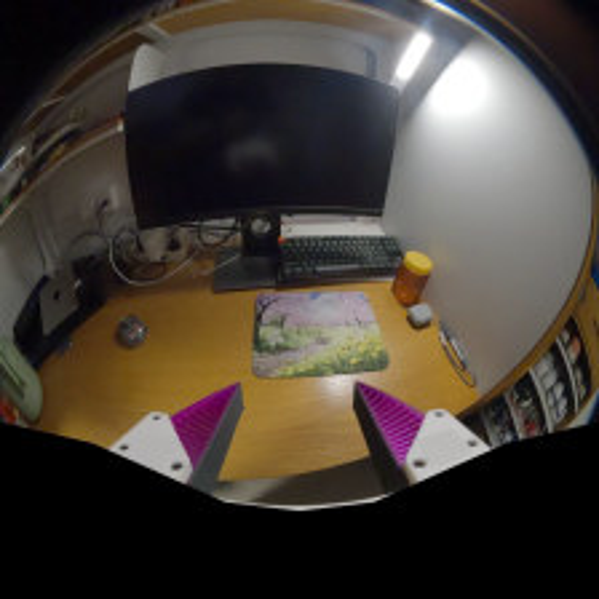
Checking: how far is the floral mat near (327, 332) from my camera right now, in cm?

47.9

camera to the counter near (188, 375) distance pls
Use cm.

38.4

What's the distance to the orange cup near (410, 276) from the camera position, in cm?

51.1

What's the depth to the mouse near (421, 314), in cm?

49.6

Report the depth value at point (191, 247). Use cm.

66.4

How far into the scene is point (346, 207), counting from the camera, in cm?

47.4

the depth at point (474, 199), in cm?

34.8

